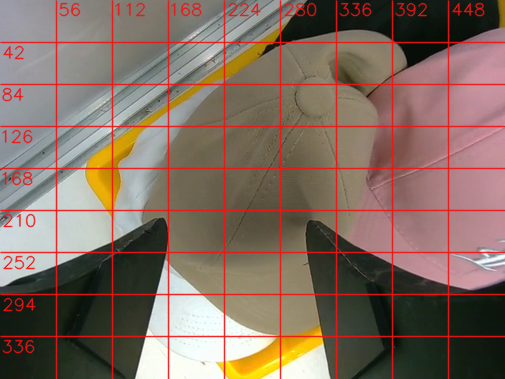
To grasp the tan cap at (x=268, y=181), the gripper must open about 4.3 inches.
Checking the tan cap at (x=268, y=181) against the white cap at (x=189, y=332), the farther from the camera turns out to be the white cap.
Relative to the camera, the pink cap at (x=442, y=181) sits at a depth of 7.1 inches.
